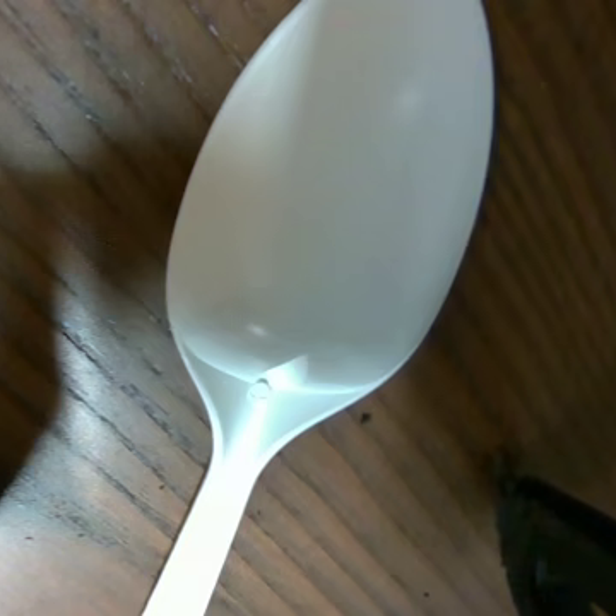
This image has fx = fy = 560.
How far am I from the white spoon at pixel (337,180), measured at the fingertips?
about 5.7 centimeters
